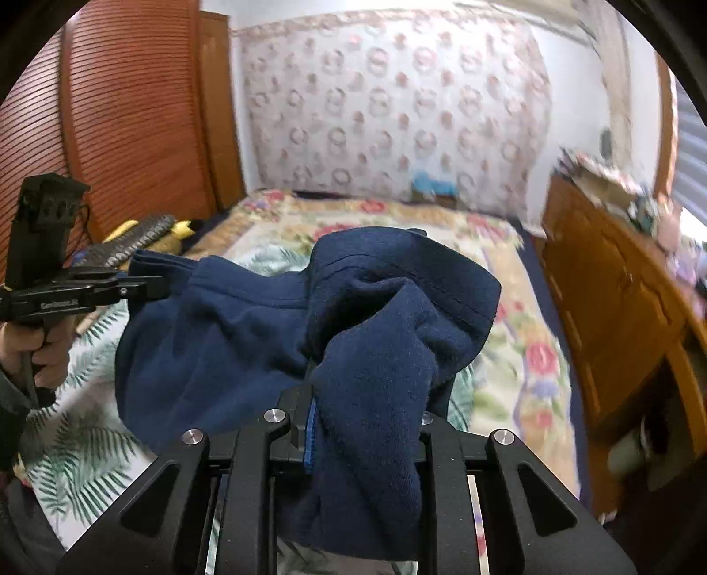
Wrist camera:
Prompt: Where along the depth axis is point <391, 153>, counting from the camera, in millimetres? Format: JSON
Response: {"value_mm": 1748}

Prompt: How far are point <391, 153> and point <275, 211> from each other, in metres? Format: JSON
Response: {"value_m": 1.010}

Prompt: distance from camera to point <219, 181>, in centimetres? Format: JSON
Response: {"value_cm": 127.2}

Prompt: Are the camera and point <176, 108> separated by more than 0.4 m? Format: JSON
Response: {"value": true}

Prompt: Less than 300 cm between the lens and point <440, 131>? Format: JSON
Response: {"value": true}

